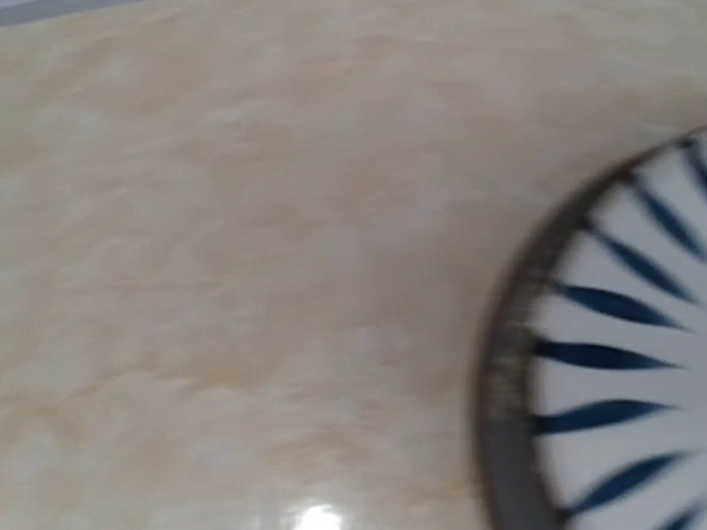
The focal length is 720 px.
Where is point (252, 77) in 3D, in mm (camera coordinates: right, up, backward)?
(-49, 90, -338)

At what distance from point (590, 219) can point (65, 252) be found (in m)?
0.223

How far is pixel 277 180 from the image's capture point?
309 millimetres

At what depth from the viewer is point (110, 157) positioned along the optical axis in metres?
0.331

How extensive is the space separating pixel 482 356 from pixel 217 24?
225mm

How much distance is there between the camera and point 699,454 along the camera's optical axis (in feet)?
0.706

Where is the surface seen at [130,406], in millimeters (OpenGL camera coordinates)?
(-88, -56, -275)

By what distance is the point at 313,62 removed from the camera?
0.335 meters

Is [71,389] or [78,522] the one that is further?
[71,389]

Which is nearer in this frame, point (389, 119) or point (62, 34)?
point (389, 119)

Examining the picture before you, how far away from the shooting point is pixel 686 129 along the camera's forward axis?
286 mm

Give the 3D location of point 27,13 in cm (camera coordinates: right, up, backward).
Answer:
(-19.4, 14.9, -39.5)

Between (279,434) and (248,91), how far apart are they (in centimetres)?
16.3

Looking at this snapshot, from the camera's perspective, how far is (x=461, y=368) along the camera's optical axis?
0.854ft

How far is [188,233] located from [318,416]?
100mm

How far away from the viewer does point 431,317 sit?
0.271 meters

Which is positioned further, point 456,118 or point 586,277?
point 456,118

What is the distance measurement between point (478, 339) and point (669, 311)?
70mm

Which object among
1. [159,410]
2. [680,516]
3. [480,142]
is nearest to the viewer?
[680,516]

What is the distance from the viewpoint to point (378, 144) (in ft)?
1.011

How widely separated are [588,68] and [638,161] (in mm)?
76

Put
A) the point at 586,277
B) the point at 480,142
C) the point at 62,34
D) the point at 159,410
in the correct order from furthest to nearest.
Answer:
the point at 62,34
the point at 480,142
the point at 159,410
the point at 586,277

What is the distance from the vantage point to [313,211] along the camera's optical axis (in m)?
0.300
